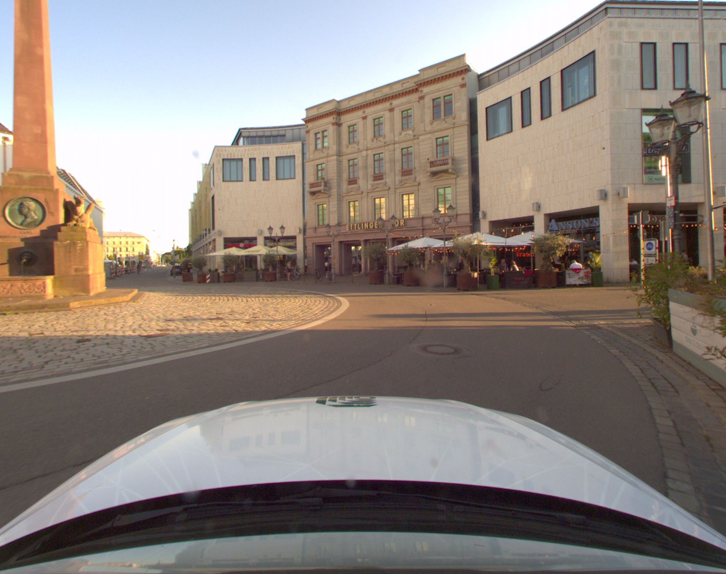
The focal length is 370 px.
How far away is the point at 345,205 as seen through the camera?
3541 cm

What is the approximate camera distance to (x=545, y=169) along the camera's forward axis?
23629mm

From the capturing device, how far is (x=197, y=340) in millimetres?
6597

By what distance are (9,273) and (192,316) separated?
7.11 metres

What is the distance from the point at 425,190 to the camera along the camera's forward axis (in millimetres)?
30292

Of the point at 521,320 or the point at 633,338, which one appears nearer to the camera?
the point at 633,338

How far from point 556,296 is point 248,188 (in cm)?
3304

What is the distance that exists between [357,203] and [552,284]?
70.1 ft

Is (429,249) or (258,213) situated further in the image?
(258,213)

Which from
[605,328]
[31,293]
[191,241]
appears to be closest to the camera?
[605,328]

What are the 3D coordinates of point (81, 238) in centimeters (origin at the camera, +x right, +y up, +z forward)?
(-945, 158, 1158)

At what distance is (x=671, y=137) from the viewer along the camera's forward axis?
7.00m

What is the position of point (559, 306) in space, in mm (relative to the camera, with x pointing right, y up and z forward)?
(5836, -552, 11450)

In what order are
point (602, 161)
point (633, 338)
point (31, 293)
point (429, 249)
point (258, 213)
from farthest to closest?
1. point (258, 213)
2. point (429, 249)
3. point (602, 161)
4. point (31, 293)
5. point (633, 338)

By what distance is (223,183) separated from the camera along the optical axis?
38.1 m

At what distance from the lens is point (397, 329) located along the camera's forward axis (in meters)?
7.91

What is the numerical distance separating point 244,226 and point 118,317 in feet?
102

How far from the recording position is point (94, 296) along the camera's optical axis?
11.8m

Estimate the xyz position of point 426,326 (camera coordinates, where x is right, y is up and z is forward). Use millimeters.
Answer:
(1350, -839, 8180)

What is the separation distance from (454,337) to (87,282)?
465 inches

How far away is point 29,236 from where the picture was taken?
11.3m

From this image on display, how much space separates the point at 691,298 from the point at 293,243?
3597 cm

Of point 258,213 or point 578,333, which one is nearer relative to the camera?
point 578,333
